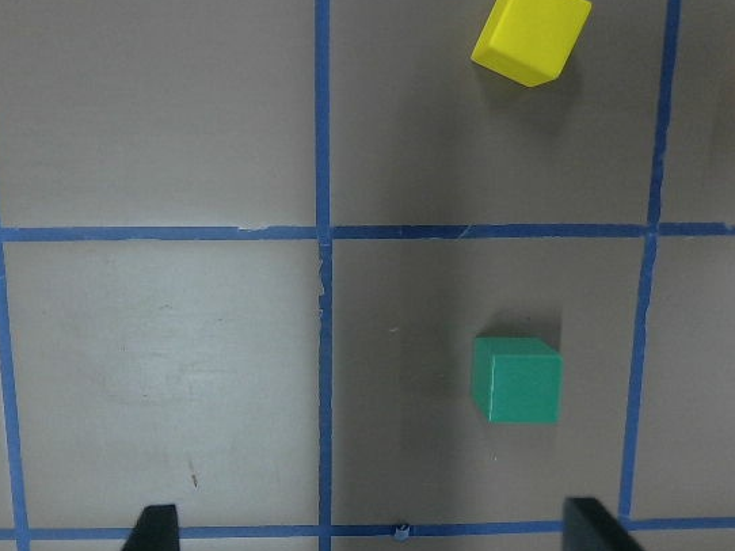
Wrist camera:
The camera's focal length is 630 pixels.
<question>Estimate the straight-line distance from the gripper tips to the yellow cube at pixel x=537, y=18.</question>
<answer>34.0 cm</answer>
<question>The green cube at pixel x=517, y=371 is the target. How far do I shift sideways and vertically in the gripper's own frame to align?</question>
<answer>12.2 cm right, then 2.9 cm down</answer>
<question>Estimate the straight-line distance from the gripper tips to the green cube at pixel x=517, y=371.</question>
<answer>29.6 cm</answer>
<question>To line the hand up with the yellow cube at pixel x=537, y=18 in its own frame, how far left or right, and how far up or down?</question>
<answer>12.1 cm right, then 19.7 cm up</answer>
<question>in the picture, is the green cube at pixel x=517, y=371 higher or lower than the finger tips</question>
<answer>higher</answer>
